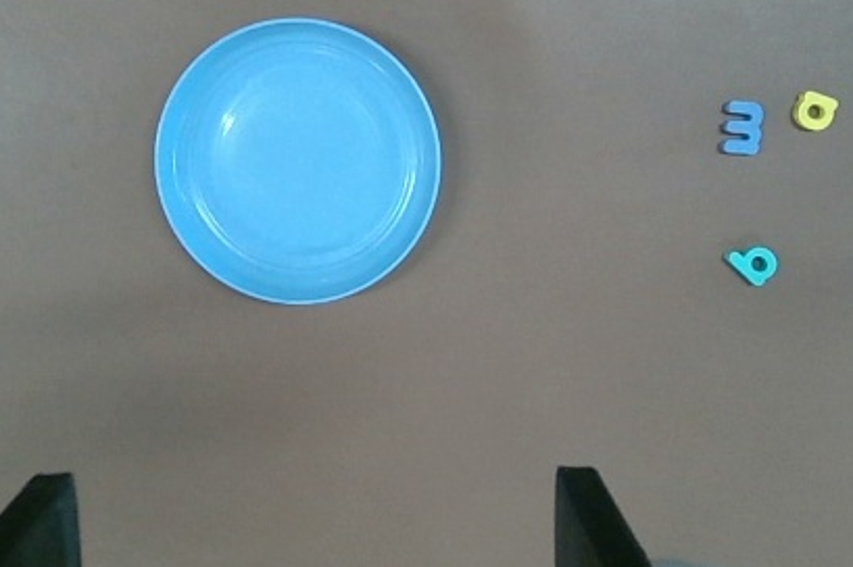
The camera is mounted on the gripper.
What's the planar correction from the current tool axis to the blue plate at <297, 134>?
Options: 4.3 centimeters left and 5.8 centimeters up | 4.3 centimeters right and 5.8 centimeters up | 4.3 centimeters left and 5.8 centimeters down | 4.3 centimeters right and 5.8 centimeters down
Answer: 4.3 centimeters left and 5.8 centimeters up
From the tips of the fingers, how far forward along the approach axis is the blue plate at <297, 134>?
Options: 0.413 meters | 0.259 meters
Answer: 0.413 meters
